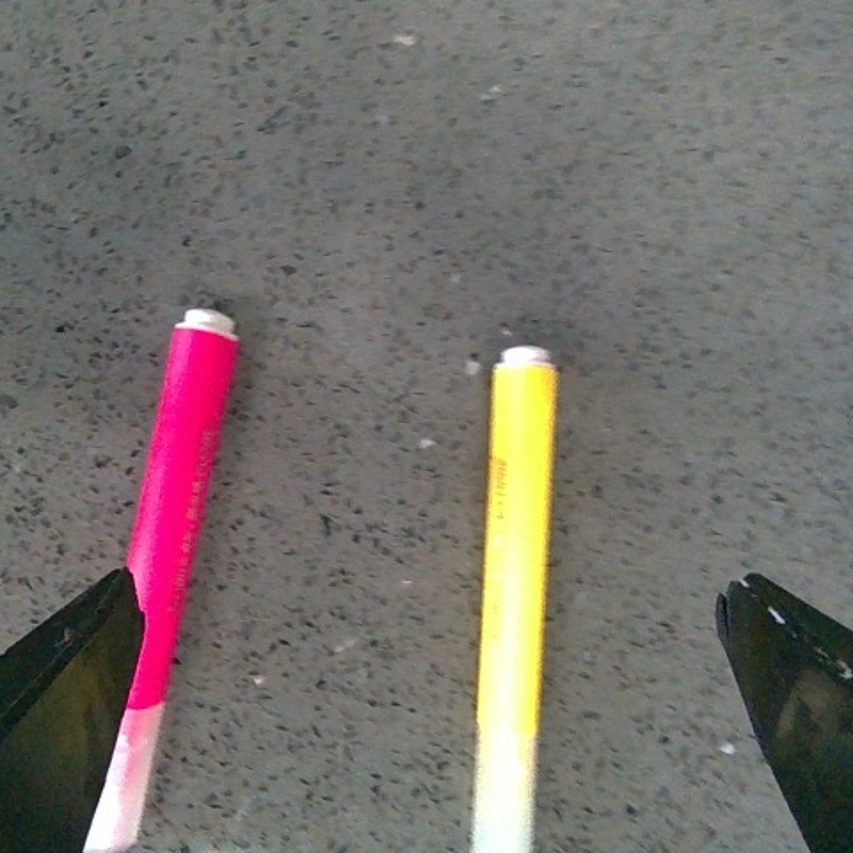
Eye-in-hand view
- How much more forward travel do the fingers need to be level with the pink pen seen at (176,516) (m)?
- 0.062 metres.
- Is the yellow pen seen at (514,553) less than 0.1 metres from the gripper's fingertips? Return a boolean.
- True
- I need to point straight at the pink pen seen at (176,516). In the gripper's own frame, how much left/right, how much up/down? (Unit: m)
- 0.053 metres left and 0.033 metres down.
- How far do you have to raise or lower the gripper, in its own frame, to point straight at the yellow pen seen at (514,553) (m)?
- 0.044 metres down.
